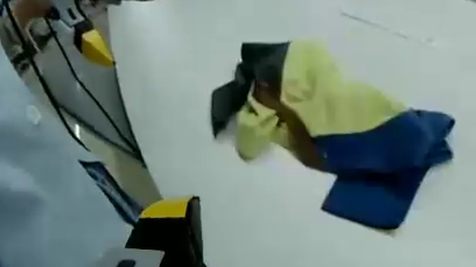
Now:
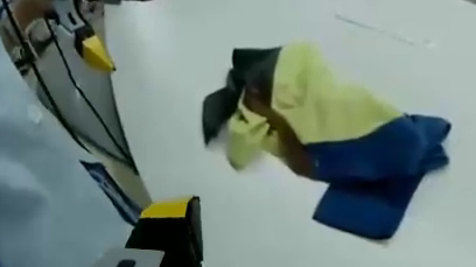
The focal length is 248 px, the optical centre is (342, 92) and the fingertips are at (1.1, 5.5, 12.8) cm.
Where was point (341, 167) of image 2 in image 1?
[349, 159]
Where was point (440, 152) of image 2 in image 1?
[444, 146]
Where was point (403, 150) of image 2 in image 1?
[409, 144]
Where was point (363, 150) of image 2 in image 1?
[370, 144]
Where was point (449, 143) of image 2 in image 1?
[453, 139]
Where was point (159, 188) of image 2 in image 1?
[165, 181]
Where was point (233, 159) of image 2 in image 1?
[242, 150]
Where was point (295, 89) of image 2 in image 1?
[304, 84]
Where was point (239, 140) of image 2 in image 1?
[249, 132]
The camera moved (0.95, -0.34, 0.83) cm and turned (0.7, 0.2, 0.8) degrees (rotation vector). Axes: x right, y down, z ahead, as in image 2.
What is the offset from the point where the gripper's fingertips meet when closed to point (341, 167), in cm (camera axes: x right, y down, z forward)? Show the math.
Match in image 1: (349, 159)
Lens distortion: small
With the camera's turn undone = (349, 159) rotated by (-0.7, -0.2, -0.8) degrees = (349, 162)
Parallax in x = 349 − 341 = 8 px, too small to triangulate
Depth by eye ≈ 27.6 cm
Right of the camera ≈ -0.1 cm
Down from the camera ≈ 8.6 cm
Offset = (right, down, depth) − fingertips = (-0.1, 8.6, 27.6) − (1.1, 5.5, 12.8) = (-1.2, 3.1, 14.8) cm
Between the fingers? no
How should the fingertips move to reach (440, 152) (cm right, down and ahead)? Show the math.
Match in image 1: (444, 146)
Lens distortion: small
With the camera's turn undone = (444, 146) rotated by (-0.7, -0.2, -0.8) degrees = (444, 148)
Parallax in x = 444 − 440 = 4 px, too small to triangulate
Depth by eye ≈ 29.7 cm
Right of the camera ≈ 12.7 cm
Down from the camera ≈ 7.7 cm
Offset = (right, down, depth) − fingertips = (12.7, 7.7, 29.7) − (1.1, 5.5, 12.8) = (11.6, 2.2, 16.9) cm
Between the fingers? no
